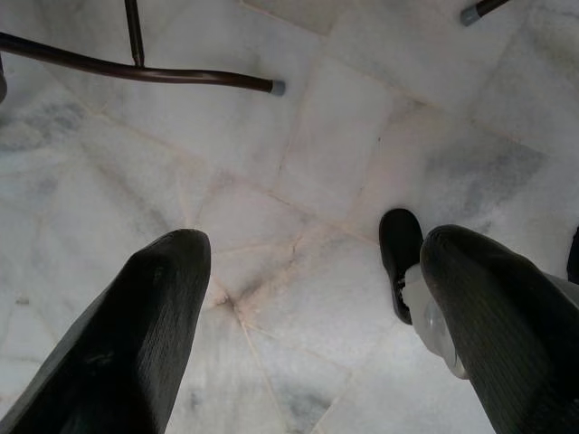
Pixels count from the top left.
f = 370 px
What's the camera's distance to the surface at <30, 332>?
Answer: 0.793 m
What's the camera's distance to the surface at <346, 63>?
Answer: 0.663 m
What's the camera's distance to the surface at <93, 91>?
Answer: 0.762 m
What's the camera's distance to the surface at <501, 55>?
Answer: 0.626 m
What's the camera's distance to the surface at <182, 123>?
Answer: 0.721 m
